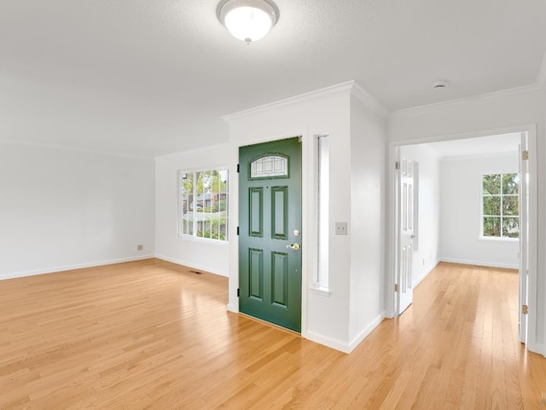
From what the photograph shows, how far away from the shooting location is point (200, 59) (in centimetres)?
221

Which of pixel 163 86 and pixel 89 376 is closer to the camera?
pixel 89 376

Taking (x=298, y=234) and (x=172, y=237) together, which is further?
(x=172, y=237)

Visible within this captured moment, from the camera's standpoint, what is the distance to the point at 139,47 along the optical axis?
203 centimetres

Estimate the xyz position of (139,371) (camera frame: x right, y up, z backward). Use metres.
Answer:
(-1.11, -1.38, -2.37)

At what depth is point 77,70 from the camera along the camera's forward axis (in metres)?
2.39

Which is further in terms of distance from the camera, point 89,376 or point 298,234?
point 298,234

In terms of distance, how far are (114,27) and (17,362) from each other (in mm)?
2870

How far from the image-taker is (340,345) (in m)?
2.76

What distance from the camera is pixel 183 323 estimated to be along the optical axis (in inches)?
131

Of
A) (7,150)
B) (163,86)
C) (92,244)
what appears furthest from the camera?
(92,244)

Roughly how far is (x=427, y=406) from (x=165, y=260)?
602 centimetres

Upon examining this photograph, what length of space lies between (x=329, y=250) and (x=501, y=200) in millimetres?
5915

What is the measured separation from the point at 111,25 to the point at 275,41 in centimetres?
104

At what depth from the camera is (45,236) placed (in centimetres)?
550

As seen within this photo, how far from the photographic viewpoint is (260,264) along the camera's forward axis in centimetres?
345

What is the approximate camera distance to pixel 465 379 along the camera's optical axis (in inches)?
92.7

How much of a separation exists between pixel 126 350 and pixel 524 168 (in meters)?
4.22

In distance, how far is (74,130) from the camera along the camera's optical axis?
441 cm

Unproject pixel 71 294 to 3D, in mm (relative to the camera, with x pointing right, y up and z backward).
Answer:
(-3063, -1351, -4316)

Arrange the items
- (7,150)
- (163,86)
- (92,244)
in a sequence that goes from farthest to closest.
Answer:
1. (92,244)
2. (7,150)
3. (163,86)

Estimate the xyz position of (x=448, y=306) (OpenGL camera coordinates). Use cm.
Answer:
(240, -139, -400)

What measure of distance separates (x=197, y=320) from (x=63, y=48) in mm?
2928
